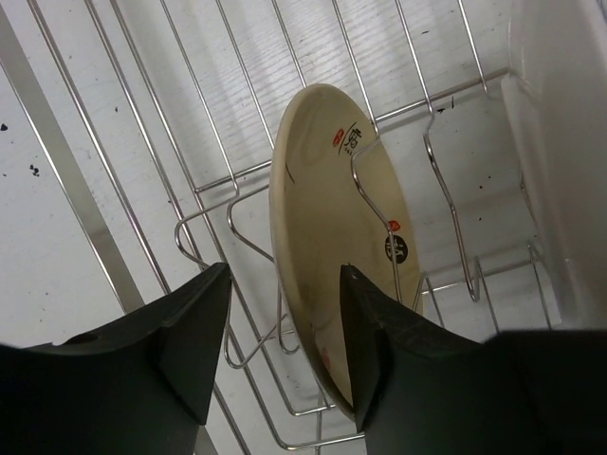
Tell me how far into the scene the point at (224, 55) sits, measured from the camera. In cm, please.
24.0
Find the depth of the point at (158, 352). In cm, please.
7.5
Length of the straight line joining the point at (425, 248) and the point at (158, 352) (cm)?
20.7
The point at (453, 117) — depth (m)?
0.227
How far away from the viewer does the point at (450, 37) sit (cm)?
21.8
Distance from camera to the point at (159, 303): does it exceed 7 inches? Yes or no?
no
